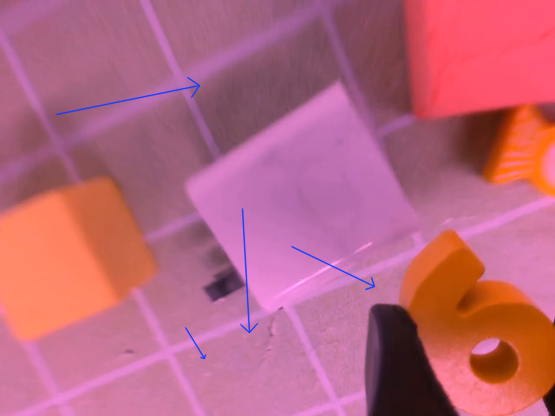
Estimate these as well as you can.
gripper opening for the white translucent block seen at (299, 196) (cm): 5.0
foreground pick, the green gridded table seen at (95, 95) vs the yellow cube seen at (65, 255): yellow cube
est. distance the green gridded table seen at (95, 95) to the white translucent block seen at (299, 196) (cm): 8.0
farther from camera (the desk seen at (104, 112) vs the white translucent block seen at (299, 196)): desk
